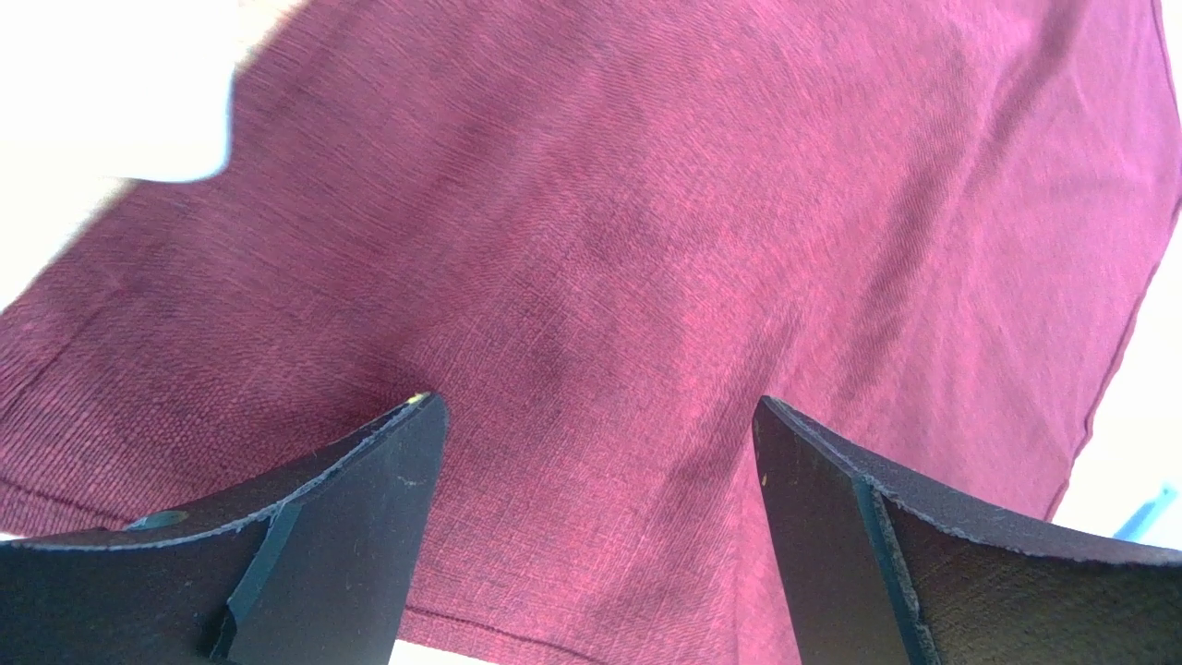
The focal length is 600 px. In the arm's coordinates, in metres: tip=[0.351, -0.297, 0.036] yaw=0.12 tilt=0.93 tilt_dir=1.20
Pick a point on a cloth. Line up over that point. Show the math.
Cloth: at (601, 215)
Going straight down, the gripper lands at: (547, 397)
Offset right in the image ≈ 0.016 m
Offset up in the image ≈ 0.052 m
Image right, in the arm's axes = (cos(yaw), sin(yaw)) = (cos(0.12), sin(0.12)) = (0.993, 0.120)
Image up, in the arm's axes = (-sin(yaw), cos(yaw)) = (-0.120, 0.993)
Move = offset right × image right + offset up × image up = 0.016 × (0.993, 0.120) + 0.052 × (-0.120, 0.993) = (0.010, 0.054) m
Target = tip + move = (0.351, -0.297) + (0.010, 0.054) = (0.361, -0.243) m
Distance to move = √(0.010² + 0.054²) = 0.055 m
Lined up to begin with (within 0.02 m)? 0.055 ≥ 0.02, so no
